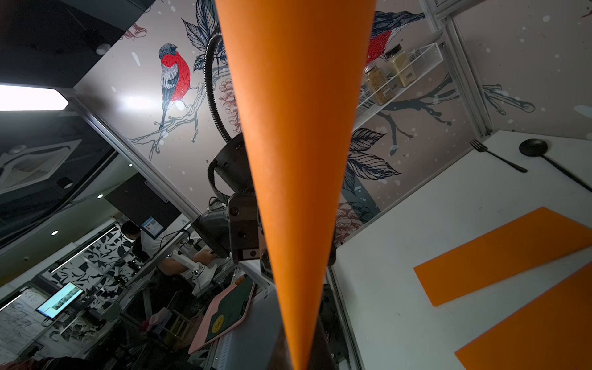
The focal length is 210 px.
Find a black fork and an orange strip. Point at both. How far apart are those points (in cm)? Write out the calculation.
Black fork: at (475, 144), depth ~ 70.5 cm
Orange strip: at (541, 236), depth ~ 41.6 cm
Gap across the image ~ 25.1 cm
Depth gap = 70.5 - 41.6 = 28.9 cm
Distance = sqrt(gap across the image**2 + depth gap**2) = sqrt(25.1**2 + 28.9**2) = 38.3 cm
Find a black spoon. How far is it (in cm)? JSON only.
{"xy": [533, 147], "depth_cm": 54.9}
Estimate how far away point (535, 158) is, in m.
0.544
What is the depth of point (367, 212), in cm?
85.5
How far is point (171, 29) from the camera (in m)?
0.624
